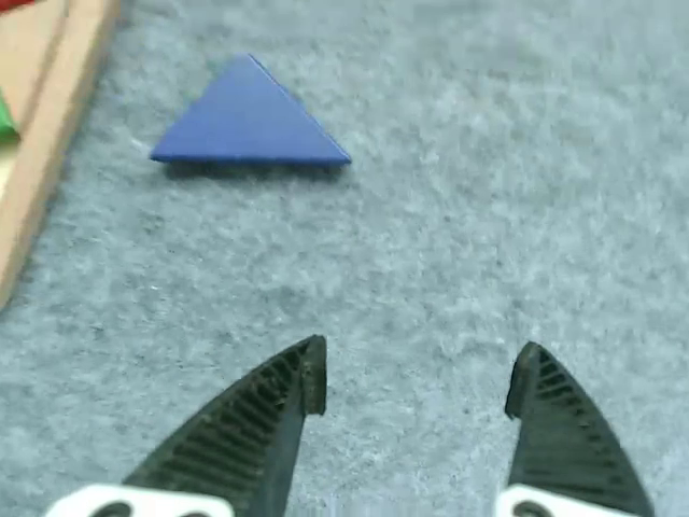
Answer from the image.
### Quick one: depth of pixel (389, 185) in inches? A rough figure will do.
7

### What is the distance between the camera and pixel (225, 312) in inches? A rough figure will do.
7

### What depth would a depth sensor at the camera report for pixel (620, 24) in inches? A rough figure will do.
7

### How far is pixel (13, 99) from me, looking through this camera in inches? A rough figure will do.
6

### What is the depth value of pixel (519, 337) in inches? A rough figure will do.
7

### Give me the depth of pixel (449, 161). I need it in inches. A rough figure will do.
7

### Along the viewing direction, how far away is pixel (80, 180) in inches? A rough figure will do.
6

